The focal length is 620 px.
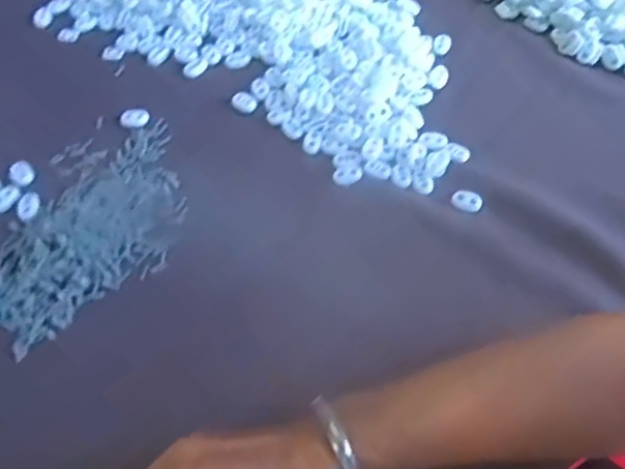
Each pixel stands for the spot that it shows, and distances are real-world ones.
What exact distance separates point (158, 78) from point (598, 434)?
0.466 m

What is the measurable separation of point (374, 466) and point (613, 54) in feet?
1.319

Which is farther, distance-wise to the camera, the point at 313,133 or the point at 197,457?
the point at 313,133

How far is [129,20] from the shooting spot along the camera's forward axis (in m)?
0.631

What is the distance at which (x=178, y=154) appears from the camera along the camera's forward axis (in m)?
0.532

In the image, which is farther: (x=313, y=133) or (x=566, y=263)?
(x=313, y=133)

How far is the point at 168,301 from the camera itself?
59.2cm

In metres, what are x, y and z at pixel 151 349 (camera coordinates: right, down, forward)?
(-0.136, 0.099, 0.564)

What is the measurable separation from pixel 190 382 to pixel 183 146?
20.3 cm

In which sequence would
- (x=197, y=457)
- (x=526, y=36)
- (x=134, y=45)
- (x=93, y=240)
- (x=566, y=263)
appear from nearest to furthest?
1. (x=197, y=457)
2. (x=566, y=263)
3. (x=93, y=240)
4. (x=526, y=36)
5. (x=134, y=45)

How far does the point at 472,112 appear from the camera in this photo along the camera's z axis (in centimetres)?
50.3

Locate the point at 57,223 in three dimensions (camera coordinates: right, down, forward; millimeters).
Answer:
(-187, -9, 497)

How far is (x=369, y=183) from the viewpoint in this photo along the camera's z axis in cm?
47.8

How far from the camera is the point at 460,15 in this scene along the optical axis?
1.862 feet

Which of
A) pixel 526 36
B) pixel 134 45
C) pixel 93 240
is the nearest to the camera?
pixel 93 240

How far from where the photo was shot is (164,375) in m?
0.560

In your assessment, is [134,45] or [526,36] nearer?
[526,36]

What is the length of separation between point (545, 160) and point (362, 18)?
0.226 metres

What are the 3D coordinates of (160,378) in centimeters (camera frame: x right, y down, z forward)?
(-12.6, 12.2, 55.7)

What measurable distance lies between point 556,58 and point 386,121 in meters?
0.168

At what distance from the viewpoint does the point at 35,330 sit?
465 mm

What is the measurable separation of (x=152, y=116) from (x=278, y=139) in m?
0.119

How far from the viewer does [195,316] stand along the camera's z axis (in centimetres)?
59.4
